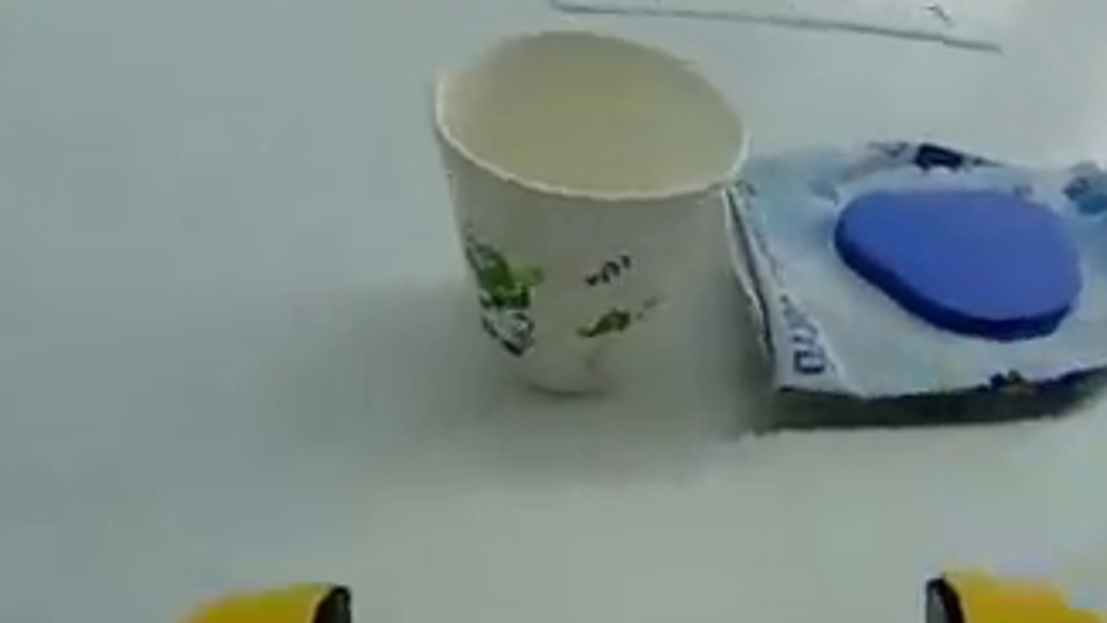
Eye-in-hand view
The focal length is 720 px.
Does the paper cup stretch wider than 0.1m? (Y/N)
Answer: N.
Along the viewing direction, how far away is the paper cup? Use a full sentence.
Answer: The depth at the paper cup is 0.145m.
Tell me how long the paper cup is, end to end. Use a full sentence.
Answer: A ruler laid along the paper cup would read about 0.099m.
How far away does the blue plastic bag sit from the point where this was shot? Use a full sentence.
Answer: In camera coordinates, the blue plastic bag has a depth of 0.243m.
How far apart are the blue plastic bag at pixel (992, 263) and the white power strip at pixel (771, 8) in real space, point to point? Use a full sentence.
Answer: In the real scene, the blue plastic bag and the white power strip are separated by 0.225m, point to point.
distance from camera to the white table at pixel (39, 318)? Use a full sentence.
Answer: In camera coordinates, the white table has a depth of 0.189m.
